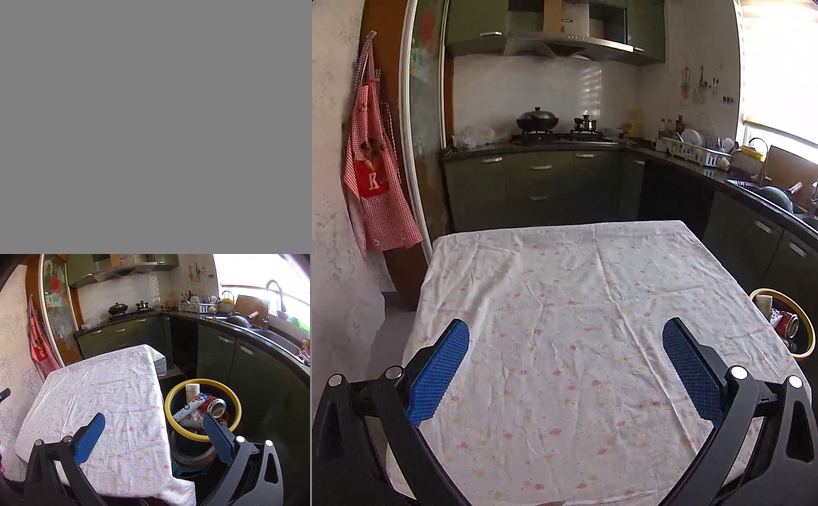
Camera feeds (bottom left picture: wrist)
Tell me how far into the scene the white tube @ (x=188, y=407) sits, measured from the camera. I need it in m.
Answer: Estimated at 0.328 m.
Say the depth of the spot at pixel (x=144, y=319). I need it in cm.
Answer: It's 147.2 cm away.
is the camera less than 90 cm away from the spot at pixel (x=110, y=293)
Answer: no
